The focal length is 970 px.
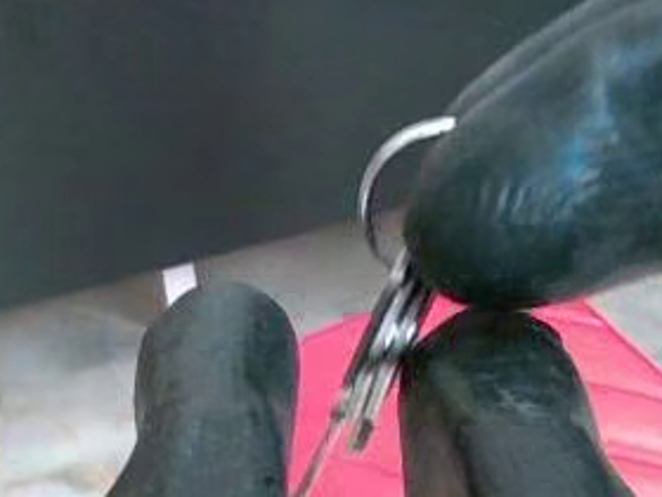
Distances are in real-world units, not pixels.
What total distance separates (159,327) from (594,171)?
0.048 meters

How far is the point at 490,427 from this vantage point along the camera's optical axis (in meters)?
0.083

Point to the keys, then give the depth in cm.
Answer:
(379, 365), 10.8 cm

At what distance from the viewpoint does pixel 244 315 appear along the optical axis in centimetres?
9.9

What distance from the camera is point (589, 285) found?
0.327 feet

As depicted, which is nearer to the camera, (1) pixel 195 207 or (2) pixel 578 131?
(2) pixel 578 131

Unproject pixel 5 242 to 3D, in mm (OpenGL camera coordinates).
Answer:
(-300, 5, -869)

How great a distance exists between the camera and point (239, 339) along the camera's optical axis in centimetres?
9.4

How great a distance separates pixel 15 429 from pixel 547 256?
1.077 meters

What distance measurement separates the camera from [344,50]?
2.953 feet

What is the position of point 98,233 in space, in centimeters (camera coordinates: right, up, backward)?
(-22.3, 1.3, -90.7)

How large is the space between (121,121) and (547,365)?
2.590 feet

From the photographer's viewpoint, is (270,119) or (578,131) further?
(270,119)

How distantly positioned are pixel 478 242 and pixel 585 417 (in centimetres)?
1.9

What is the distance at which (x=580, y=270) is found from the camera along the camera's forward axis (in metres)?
0.096

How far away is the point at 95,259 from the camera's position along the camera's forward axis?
3.029 feet

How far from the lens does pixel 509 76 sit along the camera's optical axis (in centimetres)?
10.1
